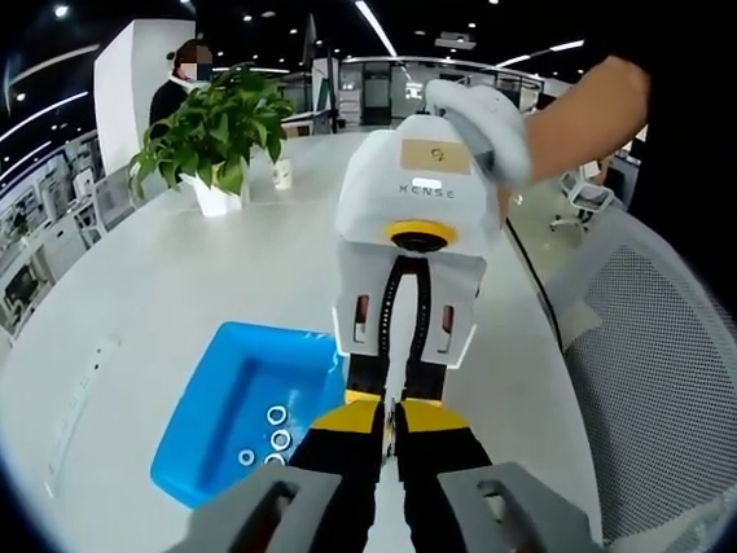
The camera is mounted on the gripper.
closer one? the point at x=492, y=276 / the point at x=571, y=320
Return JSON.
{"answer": "point at x=571, y=320"}

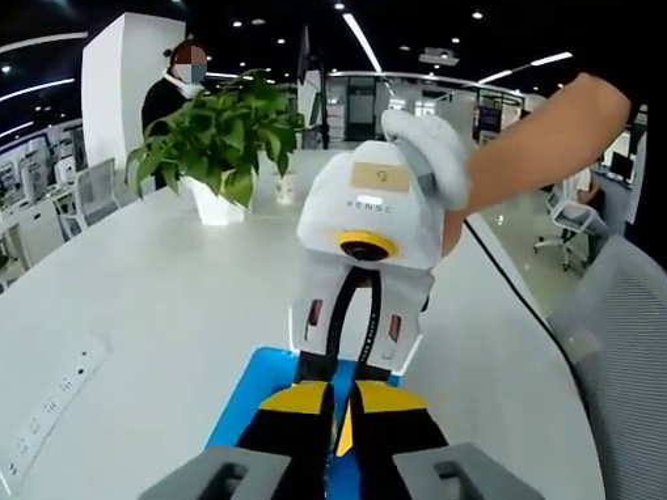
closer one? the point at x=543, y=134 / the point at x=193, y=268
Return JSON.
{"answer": "point at x=543, y=134"}

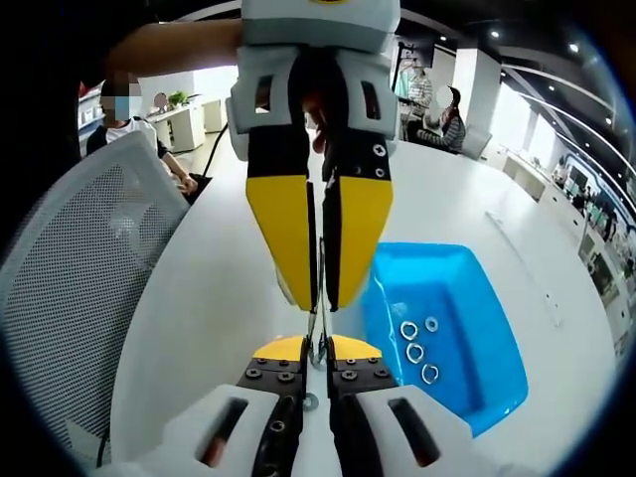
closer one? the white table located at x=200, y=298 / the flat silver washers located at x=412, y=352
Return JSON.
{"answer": "flat silver washers"}

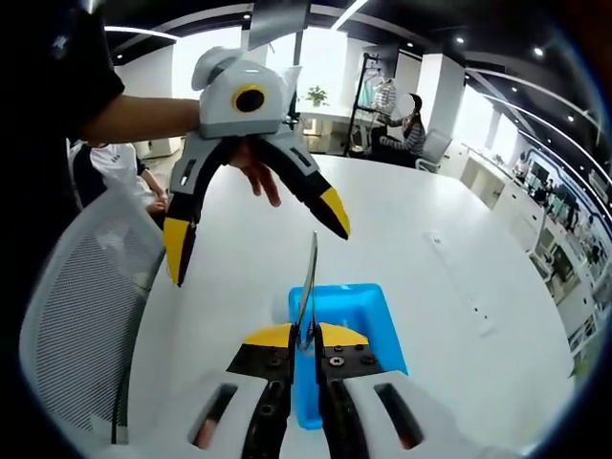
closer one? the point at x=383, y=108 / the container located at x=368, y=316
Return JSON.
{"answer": "container located at x=368, y=316"}

